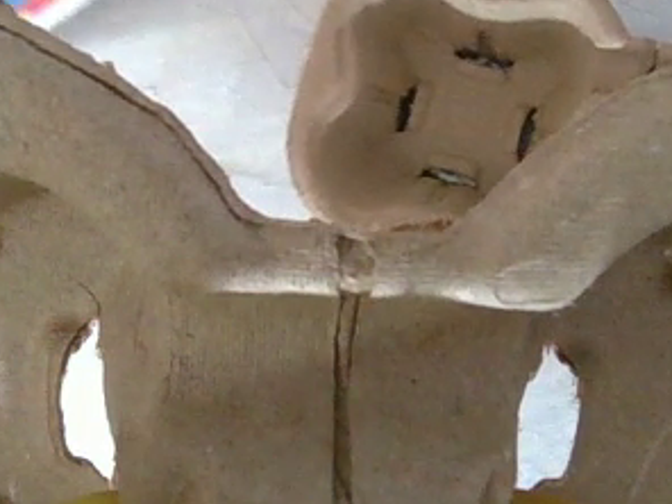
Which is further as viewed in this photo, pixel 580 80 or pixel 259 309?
pixel 580 80

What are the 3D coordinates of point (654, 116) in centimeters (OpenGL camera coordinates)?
(2.7, 1.2, -7.7)

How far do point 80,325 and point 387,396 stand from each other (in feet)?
0.142

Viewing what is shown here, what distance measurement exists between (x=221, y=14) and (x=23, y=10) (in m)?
0.102

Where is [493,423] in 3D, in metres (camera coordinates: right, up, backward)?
(0.013, -0.014, -0.076)

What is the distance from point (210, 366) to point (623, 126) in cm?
4.1

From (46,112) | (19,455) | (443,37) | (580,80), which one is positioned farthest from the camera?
(443,37)

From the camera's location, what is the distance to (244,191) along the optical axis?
390 mm

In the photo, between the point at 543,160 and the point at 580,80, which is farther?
the point at 580,80

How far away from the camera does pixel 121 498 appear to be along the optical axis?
0.079 m

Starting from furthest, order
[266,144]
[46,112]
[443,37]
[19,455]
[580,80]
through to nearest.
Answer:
[266,144]
[443,37]
[580,80]
[19,455]
[46,112]

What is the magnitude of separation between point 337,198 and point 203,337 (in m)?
0.227

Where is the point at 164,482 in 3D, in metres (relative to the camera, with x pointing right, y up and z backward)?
(-0.015, -0.020, -0.076)

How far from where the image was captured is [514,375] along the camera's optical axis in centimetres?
7.7

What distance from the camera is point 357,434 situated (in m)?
0.074

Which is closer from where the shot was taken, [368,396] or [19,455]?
[368,396]

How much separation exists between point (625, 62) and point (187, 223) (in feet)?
0.787

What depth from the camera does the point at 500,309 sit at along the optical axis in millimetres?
76

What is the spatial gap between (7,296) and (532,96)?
25.3cm

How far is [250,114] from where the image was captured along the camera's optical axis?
0.388 m

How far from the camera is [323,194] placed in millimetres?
298

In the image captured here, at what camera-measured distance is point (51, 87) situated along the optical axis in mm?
67

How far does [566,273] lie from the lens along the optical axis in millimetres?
73
